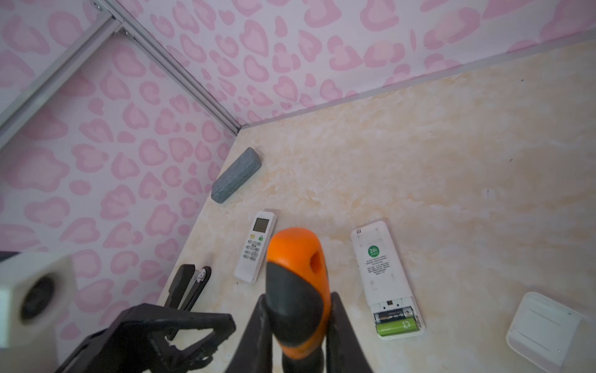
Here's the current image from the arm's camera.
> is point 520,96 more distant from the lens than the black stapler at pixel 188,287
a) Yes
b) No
b)
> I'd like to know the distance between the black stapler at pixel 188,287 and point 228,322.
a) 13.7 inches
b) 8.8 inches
a)
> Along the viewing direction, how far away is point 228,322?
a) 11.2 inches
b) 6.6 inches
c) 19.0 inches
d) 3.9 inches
b)
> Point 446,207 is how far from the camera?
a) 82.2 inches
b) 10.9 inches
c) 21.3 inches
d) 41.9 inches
b)
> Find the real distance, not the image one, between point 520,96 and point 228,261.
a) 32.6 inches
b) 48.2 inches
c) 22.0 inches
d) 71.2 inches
c)
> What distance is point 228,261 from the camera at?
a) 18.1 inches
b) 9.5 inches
a)
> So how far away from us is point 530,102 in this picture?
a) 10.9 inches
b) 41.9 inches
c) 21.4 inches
a)
